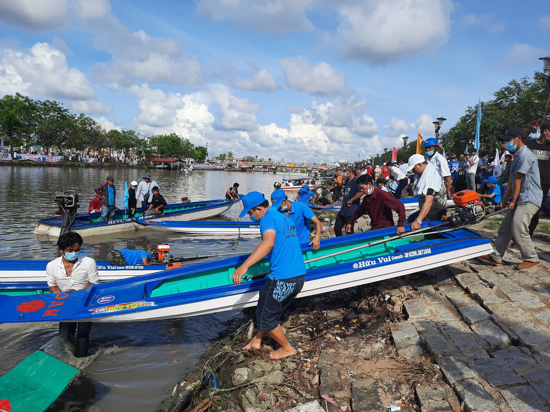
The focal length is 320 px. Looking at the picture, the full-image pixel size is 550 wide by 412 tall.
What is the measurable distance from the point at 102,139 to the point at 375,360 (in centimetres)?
8056

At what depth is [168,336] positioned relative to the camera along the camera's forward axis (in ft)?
18.3

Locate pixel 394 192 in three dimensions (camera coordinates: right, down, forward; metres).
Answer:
(5.59, -0.63, 15.20)

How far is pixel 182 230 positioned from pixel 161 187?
961 inches

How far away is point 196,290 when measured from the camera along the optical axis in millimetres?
4809

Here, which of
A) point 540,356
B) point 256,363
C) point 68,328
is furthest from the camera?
point 68,328

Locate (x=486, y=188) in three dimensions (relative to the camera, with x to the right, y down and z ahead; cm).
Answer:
(733, -60, 1124)

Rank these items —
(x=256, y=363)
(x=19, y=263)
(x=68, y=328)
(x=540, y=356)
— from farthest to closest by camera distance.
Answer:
(x=19, y=263) > (x=68, y=328) > (x=256, y=363) > (x=540, y=356)

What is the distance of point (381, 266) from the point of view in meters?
4.96

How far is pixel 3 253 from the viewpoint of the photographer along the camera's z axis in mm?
10109

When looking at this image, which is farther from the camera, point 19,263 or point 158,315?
point 19,263

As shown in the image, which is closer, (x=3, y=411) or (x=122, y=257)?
(x=3, y=411)

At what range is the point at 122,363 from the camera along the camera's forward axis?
483 centimetres

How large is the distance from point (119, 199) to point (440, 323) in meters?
24.9

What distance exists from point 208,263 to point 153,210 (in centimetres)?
907

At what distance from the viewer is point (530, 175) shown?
4.97m

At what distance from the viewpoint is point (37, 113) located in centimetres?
6069

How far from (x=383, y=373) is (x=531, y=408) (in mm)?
1267

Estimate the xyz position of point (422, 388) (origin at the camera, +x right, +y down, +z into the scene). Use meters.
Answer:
(1.43, 1.77, 3.14)

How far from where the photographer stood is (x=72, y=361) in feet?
15.3

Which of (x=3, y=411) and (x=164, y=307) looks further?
(x=164, y=307)

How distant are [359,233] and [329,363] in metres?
3.05

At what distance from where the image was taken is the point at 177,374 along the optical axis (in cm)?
461
